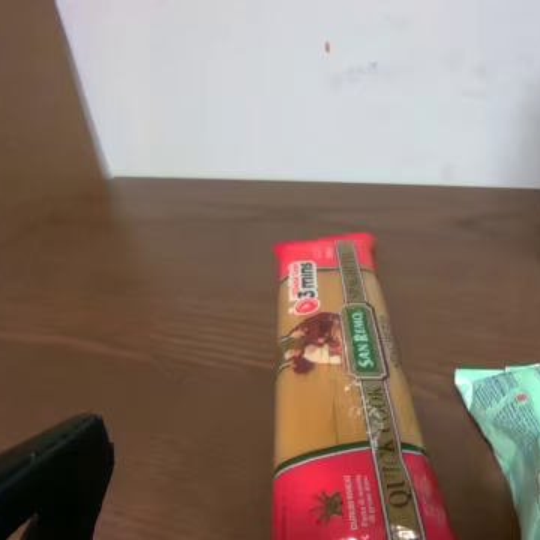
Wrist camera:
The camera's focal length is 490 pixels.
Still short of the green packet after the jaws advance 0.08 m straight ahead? yep
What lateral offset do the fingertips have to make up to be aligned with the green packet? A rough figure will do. It comes to 0.10 m right.
